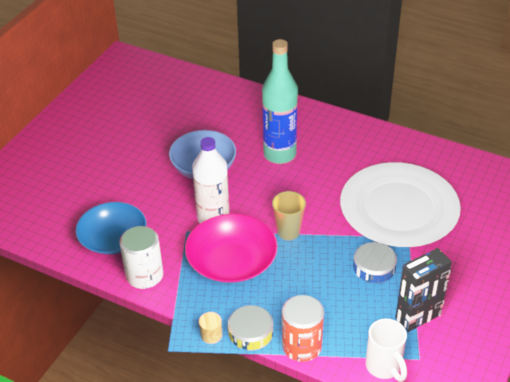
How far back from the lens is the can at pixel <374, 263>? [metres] roughly 1.77 m
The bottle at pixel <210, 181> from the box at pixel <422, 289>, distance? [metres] roughly 0.47 m
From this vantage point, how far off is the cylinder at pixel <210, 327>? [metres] roughly 1.66 m
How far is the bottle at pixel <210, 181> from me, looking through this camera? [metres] roughly 1.80 m
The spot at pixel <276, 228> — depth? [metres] roughly 1.86 m
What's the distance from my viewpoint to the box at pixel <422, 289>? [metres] roughly 1.62 m
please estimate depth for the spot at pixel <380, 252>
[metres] roughly 1.79 m
